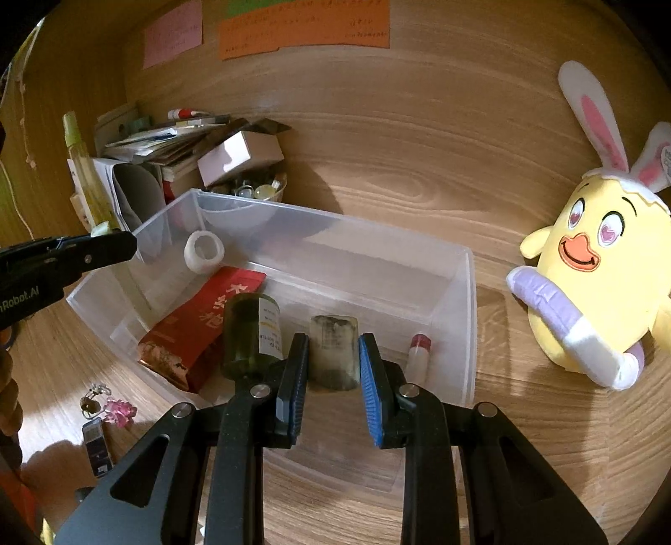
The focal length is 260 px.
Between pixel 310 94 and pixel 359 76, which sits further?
pixel 310 94

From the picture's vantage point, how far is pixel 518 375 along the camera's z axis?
0.544 ft

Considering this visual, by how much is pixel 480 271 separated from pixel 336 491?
0.833 feet

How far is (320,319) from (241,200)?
0.138 metres

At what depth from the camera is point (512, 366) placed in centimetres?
17.3

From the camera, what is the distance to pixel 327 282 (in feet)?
0.768

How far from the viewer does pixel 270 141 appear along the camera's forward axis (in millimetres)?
261

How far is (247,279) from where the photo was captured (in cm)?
23.2

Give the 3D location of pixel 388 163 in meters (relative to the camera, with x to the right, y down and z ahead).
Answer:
(0.062, -0.122, 0.252)

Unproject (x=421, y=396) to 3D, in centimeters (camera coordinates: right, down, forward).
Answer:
(2.9, 3.7, 7.2)

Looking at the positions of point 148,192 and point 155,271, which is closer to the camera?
point 155,271

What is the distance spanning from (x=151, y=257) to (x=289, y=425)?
8.08 inches

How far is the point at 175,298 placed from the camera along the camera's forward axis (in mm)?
221

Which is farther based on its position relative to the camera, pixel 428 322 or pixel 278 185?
pixel 278 185

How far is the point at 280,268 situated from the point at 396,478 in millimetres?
202

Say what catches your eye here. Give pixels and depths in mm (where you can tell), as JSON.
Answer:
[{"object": "clear plastic bin", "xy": [470, 294]}, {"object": "pink charm", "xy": [120, 411]}, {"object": "small murky translucent block", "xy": [334, 352], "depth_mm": 118}, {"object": "red packet", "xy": [201, 323], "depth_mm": 181}, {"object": "dark green bottle", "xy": [252, 336], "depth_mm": 148}, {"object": "small red-capped vial", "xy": [417, 356], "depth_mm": 169}]

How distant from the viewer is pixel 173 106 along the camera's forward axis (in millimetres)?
276

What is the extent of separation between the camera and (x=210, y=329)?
0.583 ft
